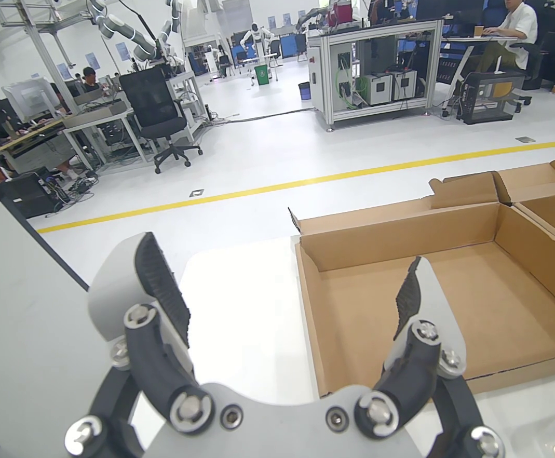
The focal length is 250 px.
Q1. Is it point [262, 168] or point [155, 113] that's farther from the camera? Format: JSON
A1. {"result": "point [155, 113]"}

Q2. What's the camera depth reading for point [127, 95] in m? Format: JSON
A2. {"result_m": 2.79}

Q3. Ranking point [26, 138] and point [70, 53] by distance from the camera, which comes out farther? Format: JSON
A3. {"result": "point [70, 53]"}

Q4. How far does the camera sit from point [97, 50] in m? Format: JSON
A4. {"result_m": 4.07}

